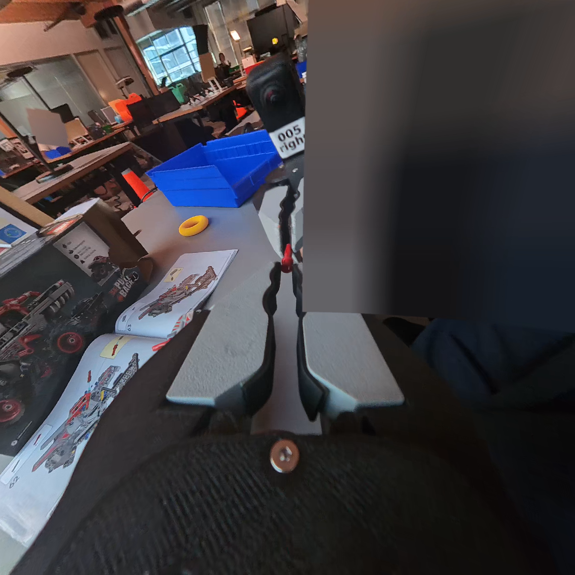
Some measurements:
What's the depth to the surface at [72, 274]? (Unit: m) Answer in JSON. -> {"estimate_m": 0.324}
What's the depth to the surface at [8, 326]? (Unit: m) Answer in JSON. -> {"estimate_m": 0.263}
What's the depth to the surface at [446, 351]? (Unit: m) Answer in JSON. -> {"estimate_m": 0.223}
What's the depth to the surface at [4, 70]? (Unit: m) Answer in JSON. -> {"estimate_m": 4.574}
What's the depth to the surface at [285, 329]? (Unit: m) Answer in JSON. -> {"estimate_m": 0.284}
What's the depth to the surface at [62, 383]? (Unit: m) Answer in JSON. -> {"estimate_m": 0.307}
